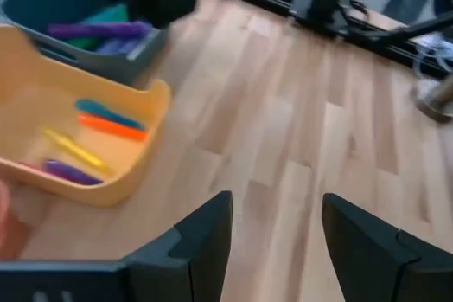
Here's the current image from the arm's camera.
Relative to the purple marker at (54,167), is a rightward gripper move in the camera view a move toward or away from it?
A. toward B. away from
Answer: B
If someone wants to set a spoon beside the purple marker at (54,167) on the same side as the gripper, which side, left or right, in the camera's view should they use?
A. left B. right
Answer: B
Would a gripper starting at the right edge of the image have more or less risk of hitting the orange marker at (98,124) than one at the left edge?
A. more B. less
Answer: B
